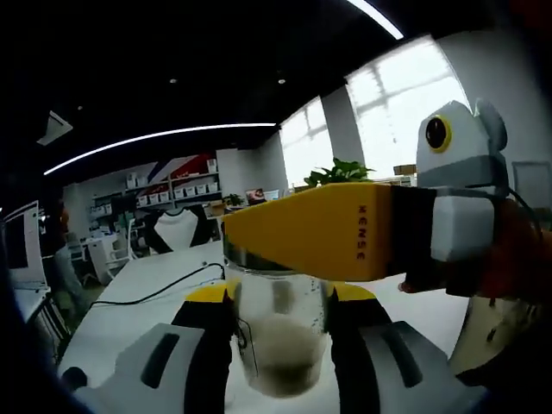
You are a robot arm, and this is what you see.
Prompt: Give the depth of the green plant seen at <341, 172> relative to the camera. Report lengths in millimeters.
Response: 911 millimeters.

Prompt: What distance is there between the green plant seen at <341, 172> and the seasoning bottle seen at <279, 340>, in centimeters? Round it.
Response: 93 centimeters.

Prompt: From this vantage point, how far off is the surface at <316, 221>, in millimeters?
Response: 45 millimeters.

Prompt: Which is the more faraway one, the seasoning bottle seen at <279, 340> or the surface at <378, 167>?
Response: The surface at <378, 167>.

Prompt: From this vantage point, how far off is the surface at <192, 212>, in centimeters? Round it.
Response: 117 centimeters.

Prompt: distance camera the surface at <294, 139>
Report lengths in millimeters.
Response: 3971 millimeters.

